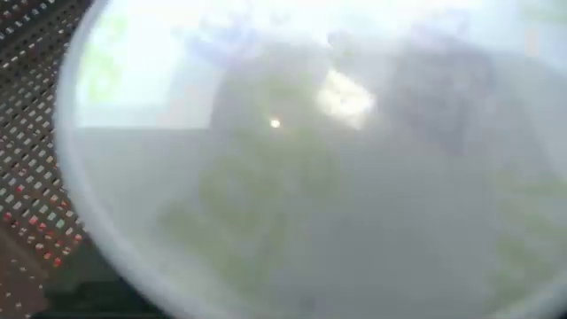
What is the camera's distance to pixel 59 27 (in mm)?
332

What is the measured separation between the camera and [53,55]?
328 millimetres

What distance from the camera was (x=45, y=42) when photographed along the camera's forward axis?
32.9 centimetres

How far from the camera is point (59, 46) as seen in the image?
1.078 feet

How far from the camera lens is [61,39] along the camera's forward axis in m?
0.33
